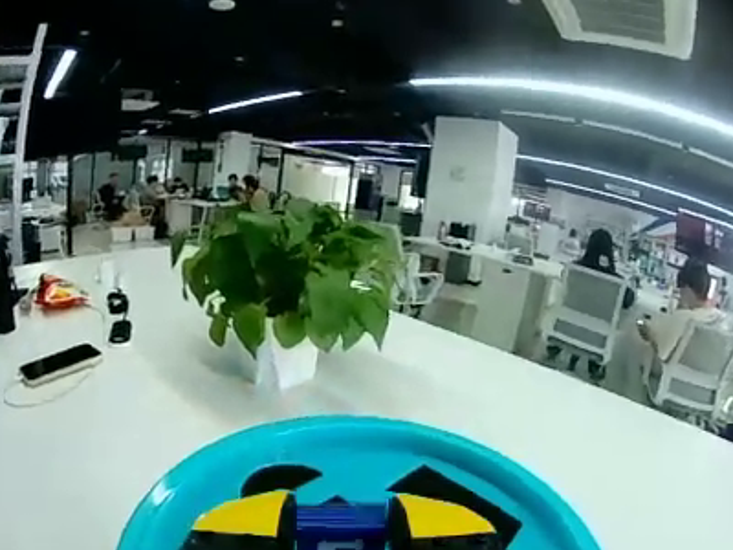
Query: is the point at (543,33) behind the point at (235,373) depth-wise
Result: Yes
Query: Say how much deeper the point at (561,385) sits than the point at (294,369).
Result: 14.9 centimetres
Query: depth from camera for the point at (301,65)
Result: 401.2 centimetres
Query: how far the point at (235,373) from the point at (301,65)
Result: 433.5 centimetres
